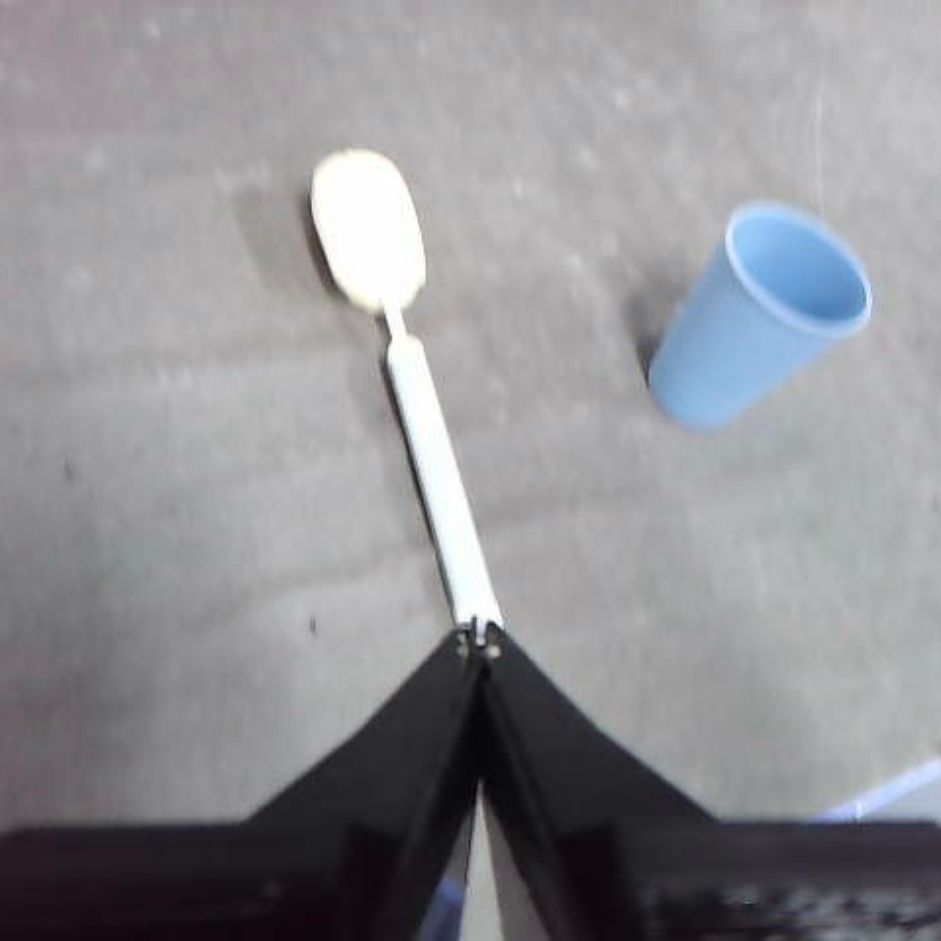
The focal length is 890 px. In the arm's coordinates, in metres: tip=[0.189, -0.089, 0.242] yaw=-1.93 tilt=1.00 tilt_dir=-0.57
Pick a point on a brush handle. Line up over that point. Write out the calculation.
Brush handle: pixel (473, 598)
Spot straight below the gripper: (276, 915)
Offset right in the picture ≈ 0.070 m
Offset up in the picture ≈ 0.131 m
Picture right, in the arm's axes = (cos(yaw), sin(yaw)) = (cos(-1.93), sin(-1.93)) = (-0.352, -0.936)
Picture up, in the arm's axes = (-sin(yaw), cos(yaw)) = (0.936, -0.352)
Move = offset right × picture right + offset up × picture up = 0.070 × (-0.352, -0.936) + 0.131 × (0.936, -0.352) = (0.098, -0.112) m
Target = tip + move = (0.189, -0.089) + (0.098, -0.112) = (0.287, -0.201) m
Length of the move = √(0.098² + (-0.112)²) = 0.149 m
Lined up before moving (within 0.02 m)? 0.149 ≥ 0.02, so no
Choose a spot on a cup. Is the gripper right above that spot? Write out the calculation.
Cup: pixel (726, 334)
Spot straight below the gripper: (276, 915)
Offset right in the picture ≈ 0.183 m
Offset up in the picture ≈ 0.263 m
Picture right, in the arm's axes = (cos(yaw), sin(yaw)) = (cos(-1.93), sin(-1.93)) = (-0.352, -0.936)
Picture up, in the arm's axes = (-sin(yaw), cos(yaw)) = (0.936, -0.352)
Move = offset right × picture right + offset up × picture up = 0.183 × (-0.352, -0.936) + 0.263 × (0.936, -0.352) = (0.182, -0.264) m
Target = tip + move = (0.189, -0.089) + (0.182, -0.264) = (0.371, -0.353) m
Length of the move = √(0.182² + (-0.264)²) = 0.321 m
Lined up (within 0.02 m)? 0.321 ≥ 0.02, so no
